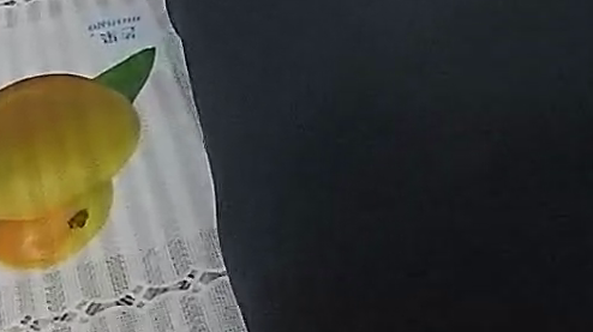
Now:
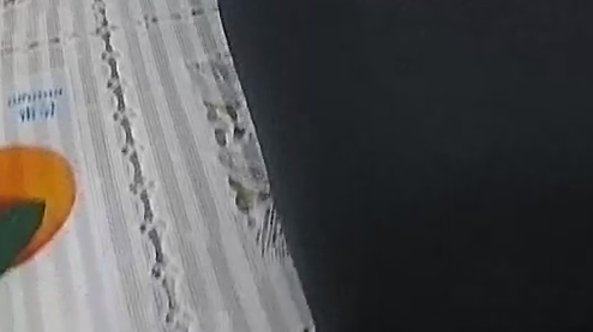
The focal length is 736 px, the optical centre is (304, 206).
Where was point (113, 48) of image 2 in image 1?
out of view
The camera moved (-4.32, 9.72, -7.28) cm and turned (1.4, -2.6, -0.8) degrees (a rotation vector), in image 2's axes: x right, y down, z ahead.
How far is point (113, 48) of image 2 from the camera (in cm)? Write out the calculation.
In image 1: out of view, so can't triangulate
Estimated depth ≈ 21.3 cm
